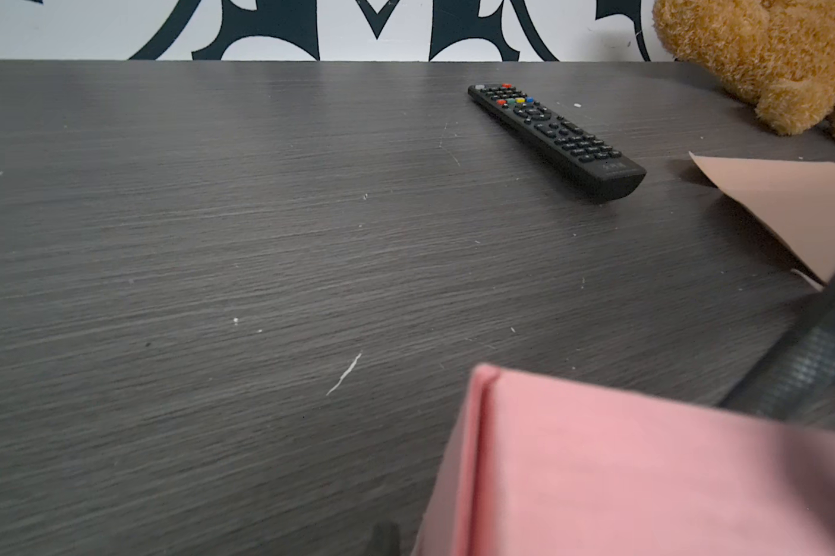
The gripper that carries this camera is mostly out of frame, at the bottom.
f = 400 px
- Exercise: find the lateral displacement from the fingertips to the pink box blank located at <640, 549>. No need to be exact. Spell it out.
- Three centimetres to the right
